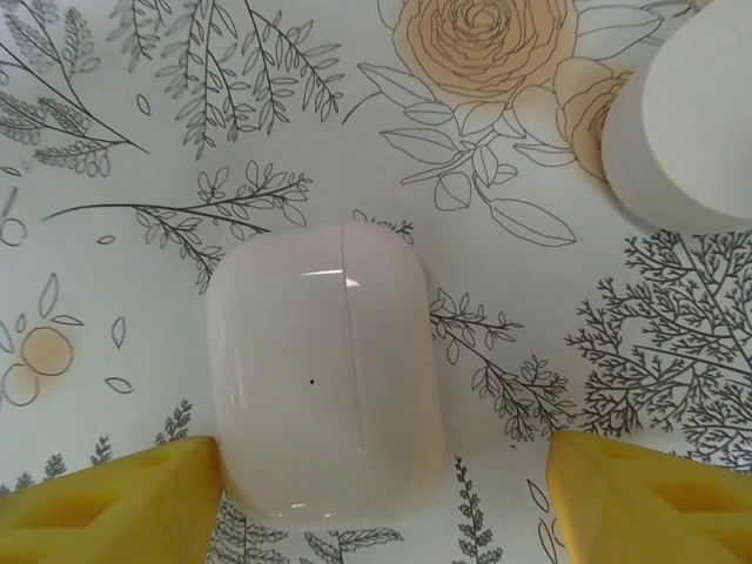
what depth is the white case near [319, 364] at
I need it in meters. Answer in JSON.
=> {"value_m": 0.088}
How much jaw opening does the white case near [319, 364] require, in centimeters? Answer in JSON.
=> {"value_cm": 4.6}
